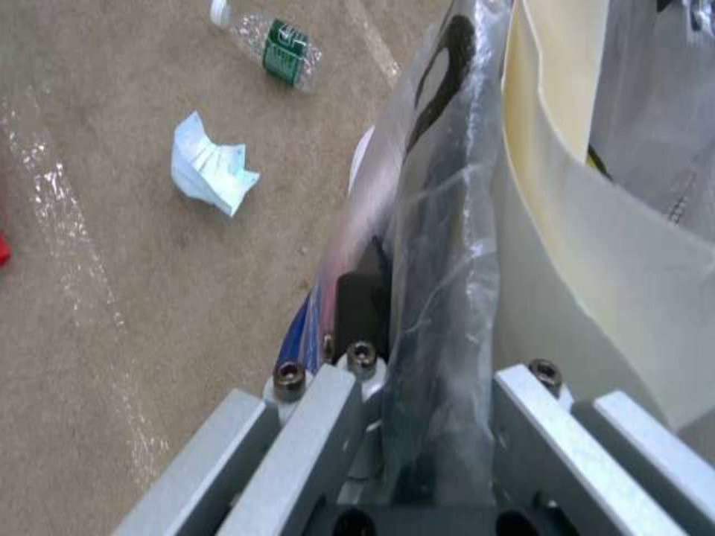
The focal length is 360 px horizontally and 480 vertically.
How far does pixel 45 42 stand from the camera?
1.627 feet

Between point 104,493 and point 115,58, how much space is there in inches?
17.37

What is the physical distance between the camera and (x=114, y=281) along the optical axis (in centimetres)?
43.3

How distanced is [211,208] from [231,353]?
0.515ft

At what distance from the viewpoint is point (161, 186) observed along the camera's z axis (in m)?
0.486

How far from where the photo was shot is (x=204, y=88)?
1.813ft

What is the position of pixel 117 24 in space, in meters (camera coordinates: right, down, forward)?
(-0.361, -0.276, 0.540)

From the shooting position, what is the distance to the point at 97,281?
16.79 inches

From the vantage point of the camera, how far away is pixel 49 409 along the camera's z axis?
1.237 ft

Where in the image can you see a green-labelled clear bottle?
(272, 45)

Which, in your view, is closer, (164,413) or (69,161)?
(164,413)

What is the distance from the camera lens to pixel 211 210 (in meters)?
0.498

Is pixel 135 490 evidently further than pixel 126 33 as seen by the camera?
No

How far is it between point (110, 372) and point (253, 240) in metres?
0.204

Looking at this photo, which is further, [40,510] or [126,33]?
[126,33]

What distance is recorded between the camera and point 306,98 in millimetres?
610

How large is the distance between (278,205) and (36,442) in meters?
0.338

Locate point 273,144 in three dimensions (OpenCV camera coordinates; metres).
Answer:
(-0.129, -0.143, 0.561)
